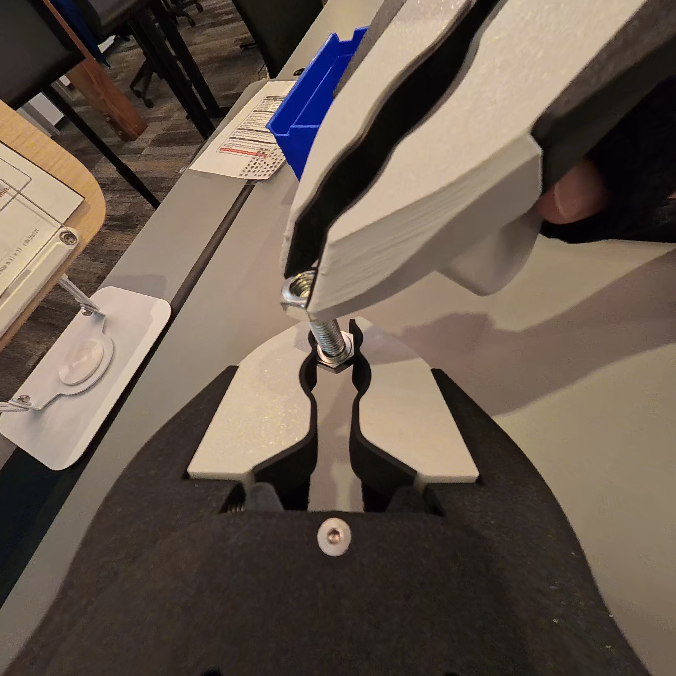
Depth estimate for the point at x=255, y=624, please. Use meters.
0.04
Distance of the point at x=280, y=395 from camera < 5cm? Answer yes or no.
No.
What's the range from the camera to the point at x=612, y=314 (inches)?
10
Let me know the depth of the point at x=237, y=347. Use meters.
0.33
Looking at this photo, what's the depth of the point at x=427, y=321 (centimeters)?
29
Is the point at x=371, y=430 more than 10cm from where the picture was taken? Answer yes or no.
No.
